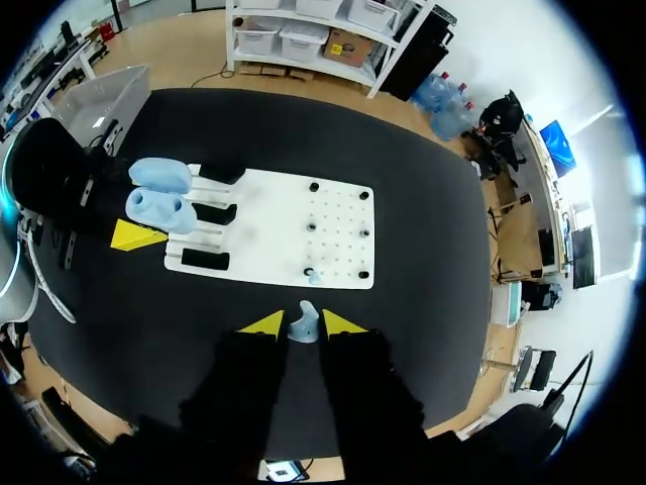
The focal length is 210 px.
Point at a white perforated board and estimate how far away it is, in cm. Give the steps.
Pixel: (270, 243)
Edges: (267, 283), (281, 172)
Apparent size = sqrt((281 - 267)^2 + (283 - 172)^2) = 112 px
True size ≈ 15.7 cm
Depth = focal length * true size / apparent size = 210 * 15.7 / 112 = 29.4 cm
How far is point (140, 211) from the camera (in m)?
0.102
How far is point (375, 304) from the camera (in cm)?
29.8
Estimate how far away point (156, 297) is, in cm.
23.1
